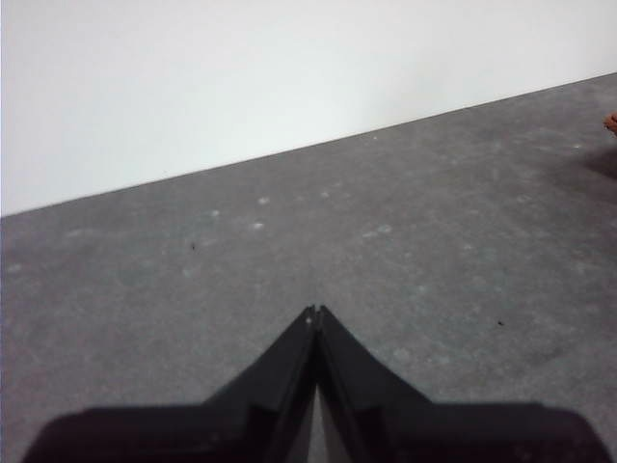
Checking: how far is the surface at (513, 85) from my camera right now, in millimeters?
833 millimeters.
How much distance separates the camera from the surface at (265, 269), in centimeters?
42.2 centimeters.
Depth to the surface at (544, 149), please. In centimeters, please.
58.5 centimeters.
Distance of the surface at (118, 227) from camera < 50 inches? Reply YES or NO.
YES.
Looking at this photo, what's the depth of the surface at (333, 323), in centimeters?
11.7 centimeters.
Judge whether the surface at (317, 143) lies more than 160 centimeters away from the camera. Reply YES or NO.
NO.
